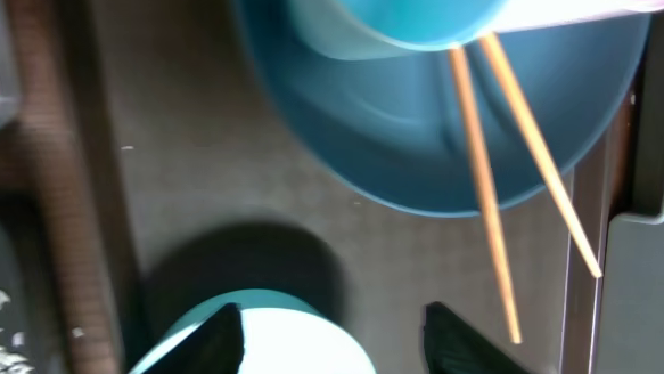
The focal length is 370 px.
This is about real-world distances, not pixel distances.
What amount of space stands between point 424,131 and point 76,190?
7.02 inches

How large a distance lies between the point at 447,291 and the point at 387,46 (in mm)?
173

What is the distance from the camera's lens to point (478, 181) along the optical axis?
0.168 m

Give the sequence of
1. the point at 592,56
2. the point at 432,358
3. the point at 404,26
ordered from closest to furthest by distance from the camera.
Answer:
1. the point at 432,358
2. the point at 404,26
3. the point at 592,56

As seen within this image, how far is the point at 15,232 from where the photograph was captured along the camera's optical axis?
16.5cm

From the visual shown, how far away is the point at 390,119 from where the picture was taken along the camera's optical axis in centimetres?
20.4

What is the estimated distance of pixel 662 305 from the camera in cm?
25.3

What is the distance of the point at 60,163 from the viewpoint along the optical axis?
0.166 meters

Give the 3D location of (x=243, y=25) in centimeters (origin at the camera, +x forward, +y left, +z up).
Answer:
(13.3, 3.2, 5.8)

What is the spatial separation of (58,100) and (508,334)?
0.976 ft

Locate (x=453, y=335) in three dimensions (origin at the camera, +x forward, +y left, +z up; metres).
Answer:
(0.073, -0.024, -0.029)

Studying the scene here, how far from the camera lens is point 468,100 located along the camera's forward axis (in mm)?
170

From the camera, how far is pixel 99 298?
7.13 inches

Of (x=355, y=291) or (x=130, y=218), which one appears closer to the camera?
(x=130, y=218)

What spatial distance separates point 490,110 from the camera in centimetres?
21.8

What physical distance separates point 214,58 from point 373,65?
3.16 inches

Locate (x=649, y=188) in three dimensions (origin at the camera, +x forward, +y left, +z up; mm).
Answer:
(257, -222, -1)

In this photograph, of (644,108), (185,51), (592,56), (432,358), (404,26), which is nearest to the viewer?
(432,358)

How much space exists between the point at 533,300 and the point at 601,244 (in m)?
0.062

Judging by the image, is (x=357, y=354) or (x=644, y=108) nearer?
(x=357, y=354)

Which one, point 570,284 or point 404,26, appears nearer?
point 404,26

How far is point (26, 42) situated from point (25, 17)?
1.0 centimetres

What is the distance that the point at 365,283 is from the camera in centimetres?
21.9
